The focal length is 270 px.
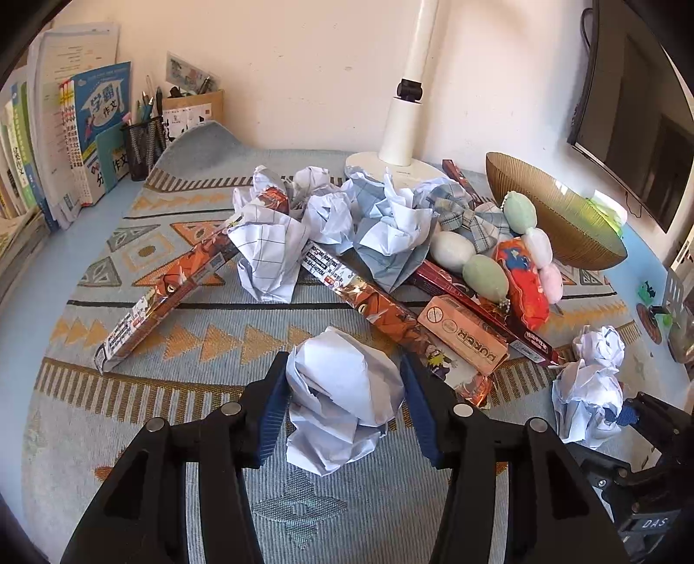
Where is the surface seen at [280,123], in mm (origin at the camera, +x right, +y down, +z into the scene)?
(-100, -262, 354)

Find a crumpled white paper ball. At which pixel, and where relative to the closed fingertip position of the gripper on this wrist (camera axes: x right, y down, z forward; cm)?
(343, 391), offset (0.0, 0.2, -3.9)

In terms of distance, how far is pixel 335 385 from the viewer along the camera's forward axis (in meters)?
0.092

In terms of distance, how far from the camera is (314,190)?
23.2 centimetres

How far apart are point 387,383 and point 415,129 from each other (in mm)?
347

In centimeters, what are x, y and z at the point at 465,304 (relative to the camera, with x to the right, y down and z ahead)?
(8.6, 1.0, 17.5)

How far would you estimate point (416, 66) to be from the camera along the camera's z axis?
0.813 feet

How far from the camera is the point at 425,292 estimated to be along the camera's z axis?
7.89 inches

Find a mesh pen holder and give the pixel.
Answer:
(141,143)

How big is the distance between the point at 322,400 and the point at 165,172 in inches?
13.54

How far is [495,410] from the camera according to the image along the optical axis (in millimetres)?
137

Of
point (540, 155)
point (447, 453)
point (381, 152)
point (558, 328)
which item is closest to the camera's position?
point (447, 453)

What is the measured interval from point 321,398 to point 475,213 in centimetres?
20.0

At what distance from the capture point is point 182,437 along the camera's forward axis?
0.063 m

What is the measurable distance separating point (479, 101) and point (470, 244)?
0.350 metres

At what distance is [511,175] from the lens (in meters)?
0.359

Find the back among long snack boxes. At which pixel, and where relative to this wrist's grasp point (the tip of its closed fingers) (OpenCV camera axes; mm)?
[161, 295], offset (-105, -32, -2)

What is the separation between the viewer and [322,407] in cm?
9.5

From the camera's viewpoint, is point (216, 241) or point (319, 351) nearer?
point (319, 351)

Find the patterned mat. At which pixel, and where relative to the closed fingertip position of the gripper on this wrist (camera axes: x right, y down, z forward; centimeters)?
[174,347], offset (-10.6, 0.1, 1.0)

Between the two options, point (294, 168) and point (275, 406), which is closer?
point (275, 406)
